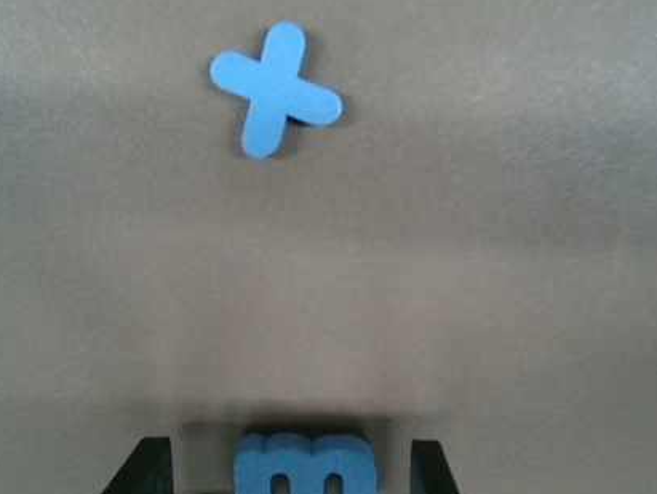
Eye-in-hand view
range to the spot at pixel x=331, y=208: 15.0 centimetres
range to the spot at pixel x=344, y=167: 14.9 centimetres
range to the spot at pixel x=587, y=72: 14.6 centimetres
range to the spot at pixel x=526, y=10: 14.3 centimetres
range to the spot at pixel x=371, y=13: 14.2 centimetres
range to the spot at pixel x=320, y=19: 14.2 centimetres
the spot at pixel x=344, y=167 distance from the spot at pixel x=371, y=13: 3.5 centimetres
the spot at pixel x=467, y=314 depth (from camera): 15.7 centimetres
